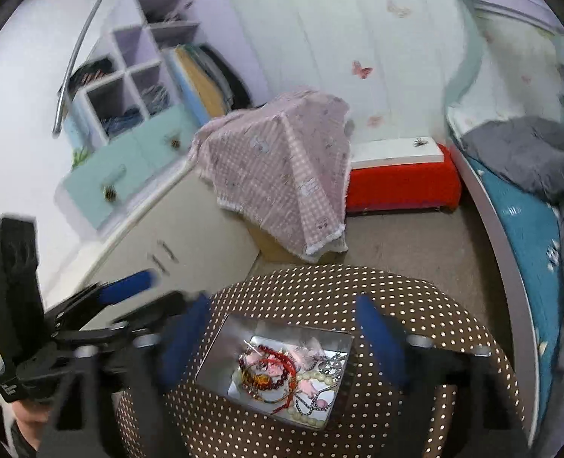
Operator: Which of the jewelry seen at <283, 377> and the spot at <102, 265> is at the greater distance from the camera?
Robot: the spot at <102, 265>
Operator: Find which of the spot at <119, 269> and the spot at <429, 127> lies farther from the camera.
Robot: the spot at <429, 127>
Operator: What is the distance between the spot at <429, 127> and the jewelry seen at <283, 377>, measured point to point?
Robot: about 157.5 cm
